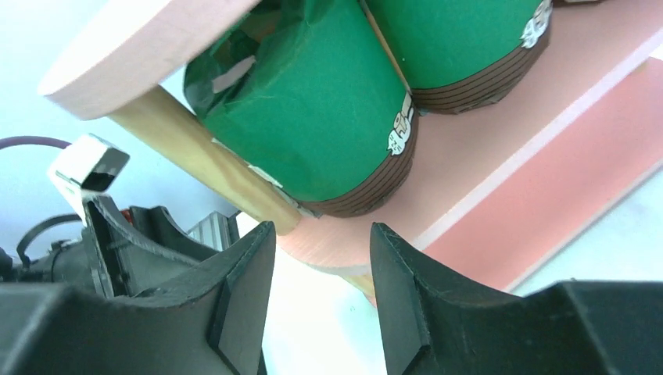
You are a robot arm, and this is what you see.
Estimate how far from the lens the surface at (450, 80) is. [cm] A rough figure will do.
20 cm
Estimate how far from the lens the surface at (84, 278) is. [cm] A rough figure will do.
26 cm
Estimate how far from the lens the surface at (571, 66) is. [cm] A rough figure will do.
20 cm
Estimate how far from the lens the surface at (425, 69) is. [cm] A rough figure will do.
20 cm
Estimate how far from the lens the surface at (31, 76) is. [cm] A rough figure will do.
43 cm
